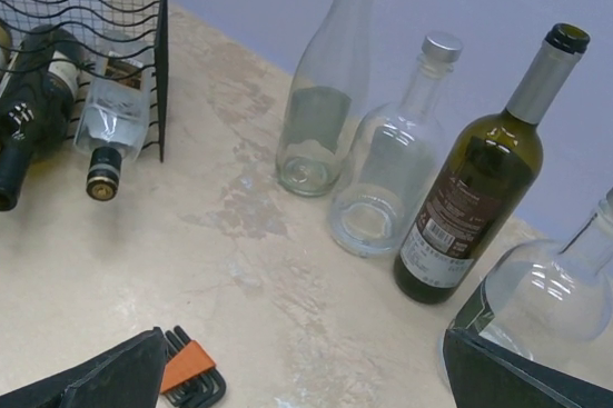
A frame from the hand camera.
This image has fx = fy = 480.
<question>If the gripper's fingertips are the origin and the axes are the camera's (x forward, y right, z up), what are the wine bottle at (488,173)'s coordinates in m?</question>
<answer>(0.245, 0.145, 0.073)</answer>
